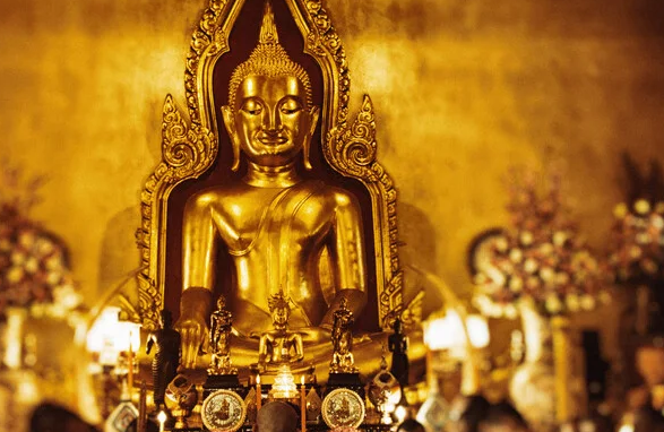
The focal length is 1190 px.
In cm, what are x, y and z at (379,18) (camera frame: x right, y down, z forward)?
(30, -127, 773)

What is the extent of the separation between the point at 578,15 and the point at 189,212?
110 inches

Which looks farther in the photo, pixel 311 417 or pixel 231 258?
pixel 231 258

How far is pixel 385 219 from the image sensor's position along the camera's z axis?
299 inches

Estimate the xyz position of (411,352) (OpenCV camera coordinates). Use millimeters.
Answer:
(477, 822, 7158)

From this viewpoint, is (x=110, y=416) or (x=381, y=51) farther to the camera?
(x=381, y=51)

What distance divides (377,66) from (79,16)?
1918mm

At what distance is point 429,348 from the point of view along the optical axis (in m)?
7.16

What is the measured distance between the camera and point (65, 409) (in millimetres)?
5064

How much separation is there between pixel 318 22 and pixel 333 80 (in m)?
0.40

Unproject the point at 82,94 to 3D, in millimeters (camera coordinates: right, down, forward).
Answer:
(-1567, -763, 7396)

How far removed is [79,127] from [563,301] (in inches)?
123

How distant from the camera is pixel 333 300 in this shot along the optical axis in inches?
299

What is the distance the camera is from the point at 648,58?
25.0ft

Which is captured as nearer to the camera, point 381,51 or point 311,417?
point 311,417

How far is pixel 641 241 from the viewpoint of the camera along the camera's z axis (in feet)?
23.4

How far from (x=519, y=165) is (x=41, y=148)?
2.98 meters

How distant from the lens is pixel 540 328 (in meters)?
6.63

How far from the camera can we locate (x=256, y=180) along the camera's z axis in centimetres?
788

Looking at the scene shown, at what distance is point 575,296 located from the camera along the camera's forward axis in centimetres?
654

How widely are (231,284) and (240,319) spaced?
329 millimetres
